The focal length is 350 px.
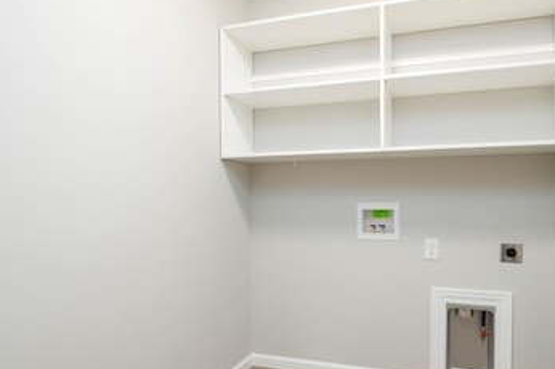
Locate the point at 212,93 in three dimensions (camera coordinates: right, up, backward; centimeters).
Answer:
(-32, 49, -211)

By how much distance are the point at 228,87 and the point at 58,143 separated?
1034 mm

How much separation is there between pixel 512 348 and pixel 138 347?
6.25 feet

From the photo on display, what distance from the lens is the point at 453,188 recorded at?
74.8 inches

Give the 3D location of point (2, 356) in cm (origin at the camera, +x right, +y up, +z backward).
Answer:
(-80, -53, -115)

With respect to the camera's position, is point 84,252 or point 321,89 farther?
point 321,89

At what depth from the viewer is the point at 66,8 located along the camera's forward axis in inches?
55.5

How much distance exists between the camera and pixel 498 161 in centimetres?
180

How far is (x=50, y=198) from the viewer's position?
1313 mm

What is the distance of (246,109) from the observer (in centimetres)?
236

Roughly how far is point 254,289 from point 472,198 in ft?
4.95

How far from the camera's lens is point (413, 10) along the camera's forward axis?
1.78m

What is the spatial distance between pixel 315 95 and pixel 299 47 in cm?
42

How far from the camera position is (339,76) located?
2.17m

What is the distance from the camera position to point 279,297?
231cm

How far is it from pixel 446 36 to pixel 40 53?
6.08 feet

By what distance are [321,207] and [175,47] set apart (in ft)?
3.83

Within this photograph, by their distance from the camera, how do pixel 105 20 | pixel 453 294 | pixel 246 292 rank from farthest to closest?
pixel 246 292, pixel 453 294, pixel 105 20

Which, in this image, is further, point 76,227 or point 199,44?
point 199,44

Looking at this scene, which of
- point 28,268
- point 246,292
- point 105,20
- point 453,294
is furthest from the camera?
point 246,292

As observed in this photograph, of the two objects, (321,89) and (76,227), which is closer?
(76,227)

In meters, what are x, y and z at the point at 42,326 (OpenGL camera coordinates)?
(-0.75, -0.48, -1.26)

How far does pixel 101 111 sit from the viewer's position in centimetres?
150
